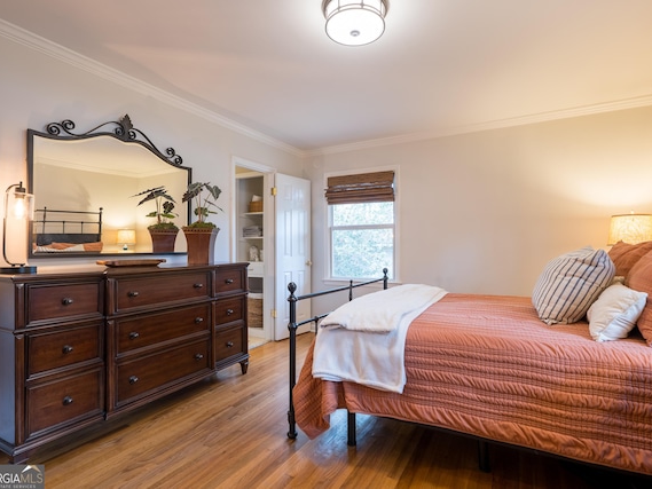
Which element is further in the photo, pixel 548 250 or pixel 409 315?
pixel 548 250

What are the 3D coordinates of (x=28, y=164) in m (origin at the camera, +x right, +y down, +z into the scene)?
(-1.78, -0.48, 2.19)

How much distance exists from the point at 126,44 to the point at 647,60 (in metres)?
3.50

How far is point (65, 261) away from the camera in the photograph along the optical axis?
2380mm

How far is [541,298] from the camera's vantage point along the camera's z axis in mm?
1964

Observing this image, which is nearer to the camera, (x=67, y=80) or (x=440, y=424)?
(x=440, y=424)

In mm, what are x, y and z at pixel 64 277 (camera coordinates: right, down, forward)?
(-1371, 175, 1917)

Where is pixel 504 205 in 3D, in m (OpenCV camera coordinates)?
(1.85, -0.40, 3.61)

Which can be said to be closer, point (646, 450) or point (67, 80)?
point (646, 450)

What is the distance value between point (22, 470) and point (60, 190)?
1565mm

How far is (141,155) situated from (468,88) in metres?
2.65

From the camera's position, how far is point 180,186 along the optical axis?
3.09 meters

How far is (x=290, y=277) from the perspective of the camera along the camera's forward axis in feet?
14.1

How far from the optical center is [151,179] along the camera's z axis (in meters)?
2.86

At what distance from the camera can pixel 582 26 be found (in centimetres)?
203

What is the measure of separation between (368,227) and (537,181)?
1.87m

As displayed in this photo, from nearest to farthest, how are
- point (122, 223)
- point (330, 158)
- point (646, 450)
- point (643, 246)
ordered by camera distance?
point (646, 450)
point (643, 246)
point (122, 223)
point (330, 158)

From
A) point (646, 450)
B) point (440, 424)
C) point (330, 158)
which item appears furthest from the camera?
point (330, 158)

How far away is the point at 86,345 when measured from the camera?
202 cm

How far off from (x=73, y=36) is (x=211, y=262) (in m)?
1.70

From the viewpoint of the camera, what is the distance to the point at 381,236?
14.1ft

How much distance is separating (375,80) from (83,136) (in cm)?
210

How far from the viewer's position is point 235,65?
8.29 feet
